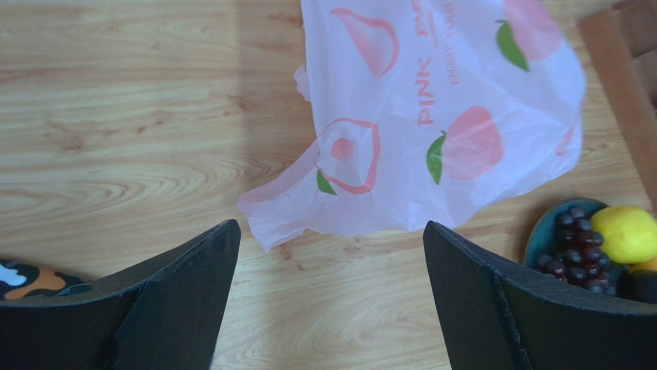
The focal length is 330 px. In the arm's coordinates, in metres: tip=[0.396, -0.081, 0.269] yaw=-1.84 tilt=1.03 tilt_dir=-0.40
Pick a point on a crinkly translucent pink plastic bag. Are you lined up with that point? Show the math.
Crinkly translucent pink plastic bag: pixel (443, 84)
Where the gripper would land if it went straight down: (292, 232)
Offset right in the image ≈ 0.120 m
Offset up in the image ≈ 0.129 m
Image right, in the arm's axes = (cos(yaw), sin(yaw)) = (cos(-1.84), sin(-1.84)) = (-0.266, -0.964)
Image up, in the arm's axes = (-sin(yaw), cos(yaw)) = (0.964, -0.266)
Move = offset right * image right + offset up * image up = 0.120 * (-0.266, -0.964) + 0.129 * (0.964, -0.266) = (0.092, -0.150) m
Target = tip + move = (0.396, -0.081) + (0.092, -0.150) = (0.488, -0.231) m
Distance to move = sqrt(0.092^2 + (-0.150)^2) = 0.176 m
Lined up (within 0.02 m)? 0.176 >= 0.02, so no
